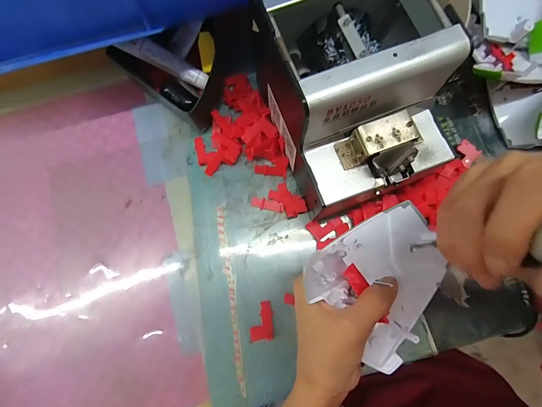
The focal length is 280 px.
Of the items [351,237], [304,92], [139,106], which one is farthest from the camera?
[139,106]

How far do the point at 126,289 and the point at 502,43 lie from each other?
482mm

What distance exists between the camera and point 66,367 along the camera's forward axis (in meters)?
0.289

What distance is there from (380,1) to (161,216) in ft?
0.975

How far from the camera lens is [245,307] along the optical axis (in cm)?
29.8

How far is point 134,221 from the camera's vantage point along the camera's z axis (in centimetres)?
32.0

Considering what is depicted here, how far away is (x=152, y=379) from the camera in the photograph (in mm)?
288

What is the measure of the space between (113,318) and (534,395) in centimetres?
137.5

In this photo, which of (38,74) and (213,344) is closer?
(213,344)

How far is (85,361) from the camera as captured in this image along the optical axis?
289 mm

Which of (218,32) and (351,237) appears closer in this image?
(351,237)

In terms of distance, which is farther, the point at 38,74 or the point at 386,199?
the point at 38,74

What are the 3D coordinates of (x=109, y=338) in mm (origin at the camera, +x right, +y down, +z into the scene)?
(-170, 142, 294)

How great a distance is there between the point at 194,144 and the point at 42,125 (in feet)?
0.635

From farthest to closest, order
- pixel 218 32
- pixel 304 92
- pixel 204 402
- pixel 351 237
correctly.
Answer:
pixel 218 32 → pixel 204 402 → pixel 351 237 → pixel 304 92

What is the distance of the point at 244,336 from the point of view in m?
0.291

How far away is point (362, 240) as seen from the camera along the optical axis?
21.1 cm

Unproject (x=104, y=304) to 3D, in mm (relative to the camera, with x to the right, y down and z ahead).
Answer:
(-179, 109, 300)

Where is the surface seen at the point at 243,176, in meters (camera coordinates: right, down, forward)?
(-0.032, -0.032, 0.331)

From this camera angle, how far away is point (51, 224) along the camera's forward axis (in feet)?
1.041

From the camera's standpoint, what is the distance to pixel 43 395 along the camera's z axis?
28.6cm

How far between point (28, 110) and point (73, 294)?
24.0 centimetres

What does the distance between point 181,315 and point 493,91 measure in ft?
1.410
